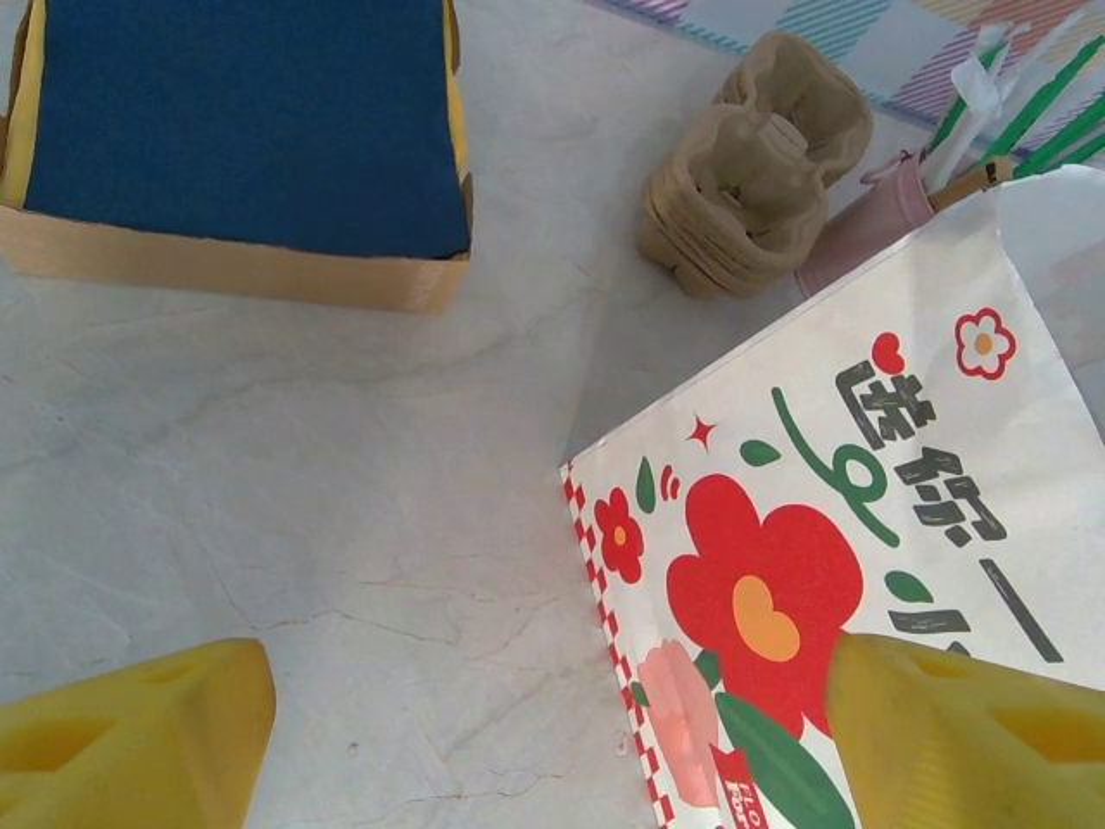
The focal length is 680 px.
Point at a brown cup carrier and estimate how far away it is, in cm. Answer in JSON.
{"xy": [757, 145], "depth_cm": 43.9}
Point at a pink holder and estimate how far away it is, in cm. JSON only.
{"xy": [891, 208], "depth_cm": 45.5}
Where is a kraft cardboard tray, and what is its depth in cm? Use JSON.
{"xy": [44, 246], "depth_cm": 29.3}
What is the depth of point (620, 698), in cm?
35.8
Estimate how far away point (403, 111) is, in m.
0.384
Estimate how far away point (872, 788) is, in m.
0.083
